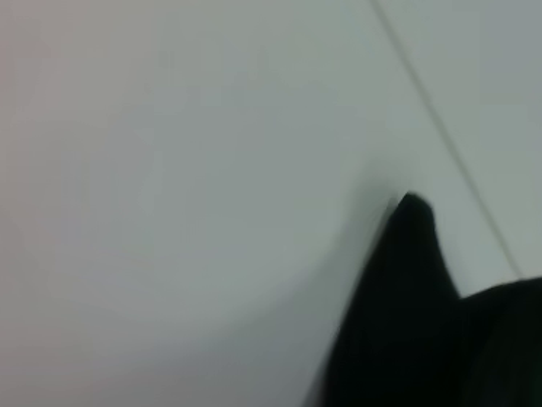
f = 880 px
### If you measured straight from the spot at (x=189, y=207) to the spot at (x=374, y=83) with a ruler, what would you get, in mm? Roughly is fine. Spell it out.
One hundred forty-six millimetres.

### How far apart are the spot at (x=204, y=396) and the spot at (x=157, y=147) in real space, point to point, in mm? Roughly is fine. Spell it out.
Sixty-three millimetres.

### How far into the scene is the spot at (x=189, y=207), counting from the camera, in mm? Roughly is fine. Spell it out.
Two hundred thirty millimetres.

